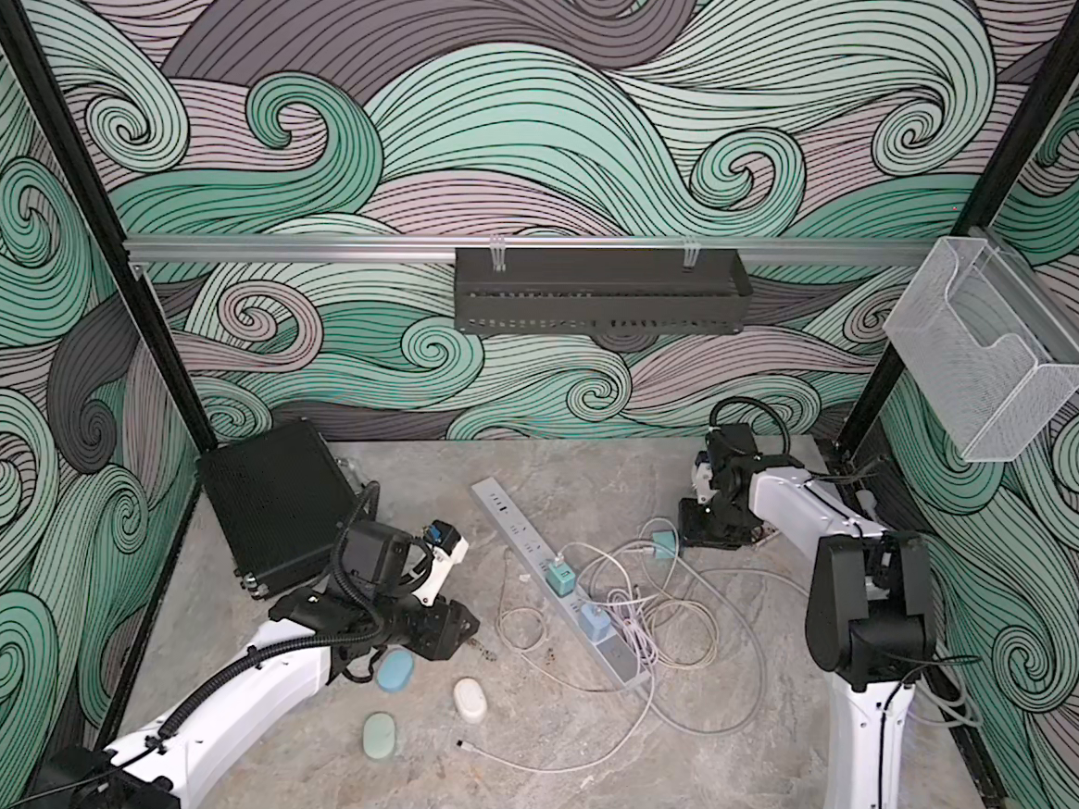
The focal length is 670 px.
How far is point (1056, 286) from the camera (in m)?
0.82
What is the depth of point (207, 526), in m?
1.11
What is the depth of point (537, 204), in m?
0.93
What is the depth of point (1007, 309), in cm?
84.8
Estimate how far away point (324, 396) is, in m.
1.21
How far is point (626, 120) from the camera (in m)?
0.86
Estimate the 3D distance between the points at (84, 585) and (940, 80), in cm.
126.3
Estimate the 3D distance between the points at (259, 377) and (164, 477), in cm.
23.2
